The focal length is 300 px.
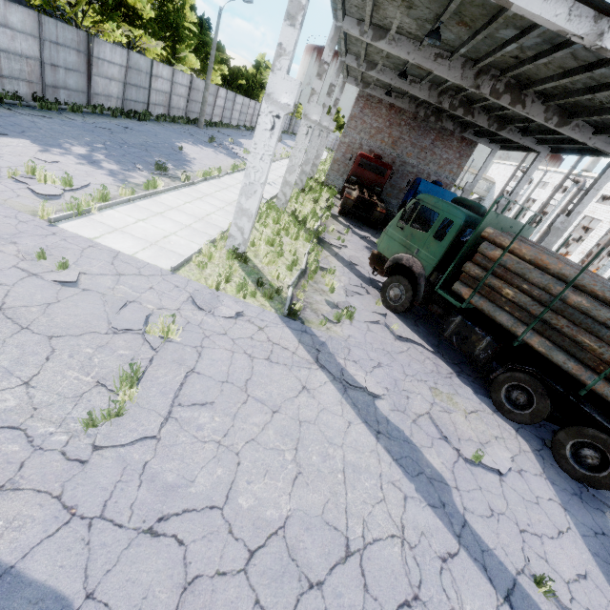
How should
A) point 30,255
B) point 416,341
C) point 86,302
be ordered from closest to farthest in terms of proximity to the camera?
point 86,302 → point 30,255 → point 416,341

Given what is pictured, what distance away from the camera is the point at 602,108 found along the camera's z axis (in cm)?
1085

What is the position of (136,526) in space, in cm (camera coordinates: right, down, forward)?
(-182, 240, 330)

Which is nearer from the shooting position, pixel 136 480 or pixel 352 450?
pixel 136 480

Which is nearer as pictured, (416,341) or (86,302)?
(86,302)

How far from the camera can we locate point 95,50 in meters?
17.1

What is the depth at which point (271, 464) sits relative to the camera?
4418 millimetres

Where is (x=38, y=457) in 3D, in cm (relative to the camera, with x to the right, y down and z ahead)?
(-304, 175, 348)

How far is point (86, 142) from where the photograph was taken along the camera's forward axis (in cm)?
1327

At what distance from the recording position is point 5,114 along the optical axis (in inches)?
488

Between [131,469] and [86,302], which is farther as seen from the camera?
[86,302]

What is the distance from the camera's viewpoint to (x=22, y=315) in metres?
4.95

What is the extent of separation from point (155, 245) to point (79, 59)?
54.5 ft

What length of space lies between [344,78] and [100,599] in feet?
95.6

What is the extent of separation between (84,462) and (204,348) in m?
2.54

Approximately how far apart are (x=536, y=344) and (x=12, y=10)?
22.9 metres

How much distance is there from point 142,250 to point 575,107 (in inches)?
650

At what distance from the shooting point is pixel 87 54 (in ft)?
55.6

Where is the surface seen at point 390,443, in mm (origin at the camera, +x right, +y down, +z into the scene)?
(1555, 2527, 5559)

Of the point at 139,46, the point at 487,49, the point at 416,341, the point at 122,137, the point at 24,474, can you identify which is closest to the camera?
the point at 24,474

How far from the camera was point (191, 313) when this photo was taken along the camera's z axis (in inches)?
257

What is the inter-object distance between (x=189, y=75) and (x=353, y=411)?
3257 cm

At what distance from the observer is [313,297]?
9.11 metres
